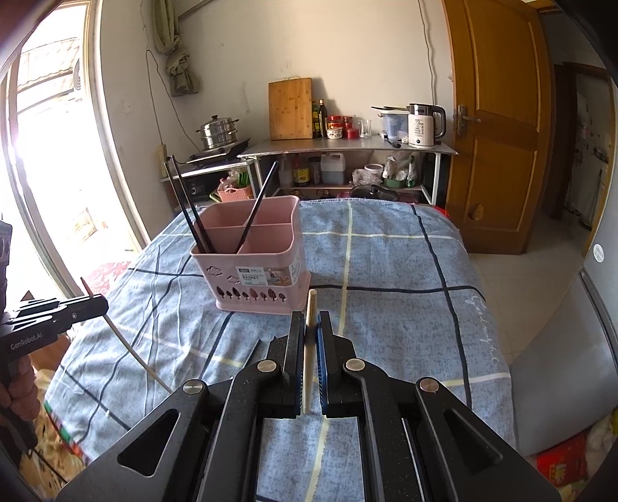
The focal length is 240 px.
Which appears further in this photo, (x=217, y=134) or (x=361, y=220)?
(x=217, y=134)

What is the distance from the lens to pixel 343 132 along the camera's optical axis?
1360 millimetres

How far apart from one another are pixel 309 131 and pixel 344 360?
159.1 cm

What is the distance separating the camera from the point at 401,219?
504mm

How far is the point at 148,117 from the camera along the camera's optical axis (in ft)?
3.615

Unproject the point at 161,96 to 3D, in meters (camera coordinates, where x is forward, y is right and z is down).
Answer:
(1.137, -1.032, -1.150)

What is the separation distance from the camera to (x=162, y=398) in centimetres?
23.2

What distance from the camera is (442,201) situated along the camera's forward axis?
127.2 centimetres

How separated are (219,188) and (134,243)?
0.756 m

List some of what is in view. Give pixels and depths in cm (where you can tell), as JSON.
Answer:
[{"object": "cutting board", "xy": [290, 107], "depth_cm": 135.2}, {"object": "wooden door", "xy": [498, 127]}, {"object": "kettle", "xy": [423, 126], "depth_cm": 94.0}, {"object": "metal shelf", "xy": [347, 147], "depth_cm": 113.0}]

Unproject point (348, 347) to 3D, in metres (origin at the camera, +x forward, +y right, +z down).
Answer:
(0.093, 0.017, 0.037)

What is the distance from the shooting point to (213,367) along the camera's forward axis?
27.4cm

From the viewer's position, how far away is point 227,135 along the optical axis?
1323 millimetres

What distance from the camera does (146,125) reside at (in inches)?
43.74

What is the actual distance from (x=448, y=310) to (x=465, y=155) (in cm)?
121.6

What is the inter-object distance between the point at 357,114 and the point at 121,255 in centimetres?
253.7

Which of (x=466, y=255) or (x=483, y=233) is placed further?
(x=483, y=233)

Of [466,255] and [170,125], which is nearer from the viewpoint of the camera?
[466,255]
